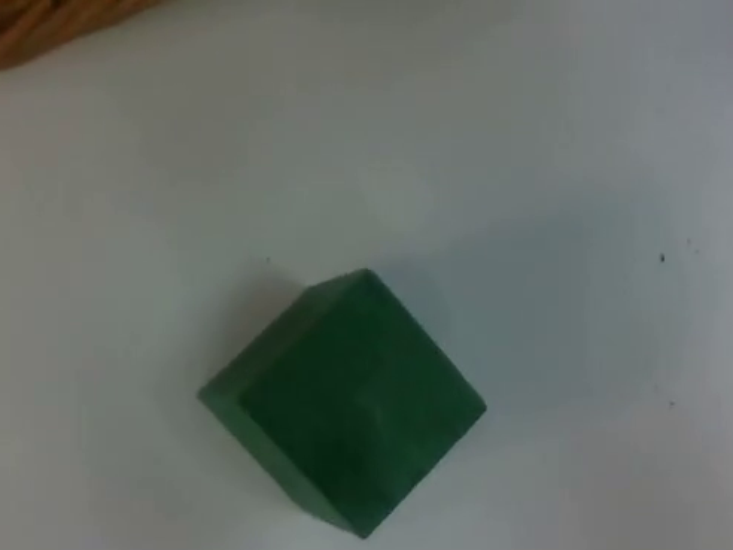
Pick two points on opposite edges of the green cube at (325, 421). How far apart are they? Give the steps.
True span ~ 5.7 cm
Edges: (271, 474), (422, 330)
Span in the image = sqrt((422 - 271)**2 + (474 - 330)**2) = 209 px
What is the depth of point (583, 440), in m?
0.30
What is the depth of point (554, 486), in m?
0.29
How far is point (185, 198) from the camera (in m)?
0.26
